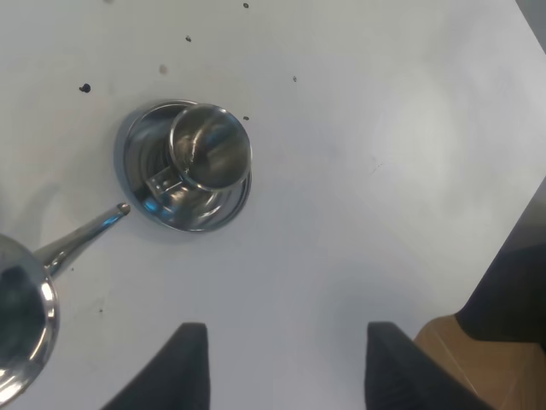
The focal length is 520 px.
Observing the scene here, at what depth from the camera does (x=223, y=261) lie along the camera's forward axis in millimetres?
372

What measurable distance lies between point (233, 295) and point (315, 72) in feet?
0.699

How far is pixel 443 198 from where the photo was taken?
0.515 m

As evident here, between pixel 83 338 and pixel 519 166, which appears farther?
pixel 519 166

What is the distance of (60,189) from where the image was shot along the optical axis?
323mm

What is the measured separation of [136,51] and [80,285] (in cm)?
16.7

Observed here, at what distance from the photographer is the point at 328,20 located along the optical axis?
1.580 feet

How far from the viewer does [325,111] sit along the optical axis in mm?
456

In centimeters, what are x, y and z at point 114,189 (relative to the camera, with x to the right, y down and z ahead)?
(-10.3, -0.9, 34.1)

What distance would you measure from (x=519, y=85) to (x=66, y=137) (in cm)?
53.2

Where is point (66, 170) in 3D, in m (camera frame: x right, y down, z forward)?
(-0.128, -0.020, 0.327)

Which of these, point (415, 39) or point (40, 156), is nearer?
point (40, 156)

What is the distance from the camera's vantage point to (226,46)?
1.357ft

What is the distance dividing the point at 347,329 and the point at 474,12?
415mm

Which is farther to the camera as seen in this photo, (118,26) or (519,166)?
(519,166)

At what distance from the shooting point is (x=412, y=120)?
0.516 m

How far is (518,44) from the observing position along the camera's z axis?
648 millimetres

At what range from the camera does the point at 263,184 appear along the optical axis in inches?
15.96

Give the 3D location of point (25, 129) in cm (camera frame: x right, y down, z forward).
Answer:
(-15.0, -4.5, 31.9)

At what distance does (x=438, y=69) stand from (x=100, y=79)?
35.9cm

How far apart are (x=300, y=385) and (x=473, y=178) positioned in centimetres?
29.7
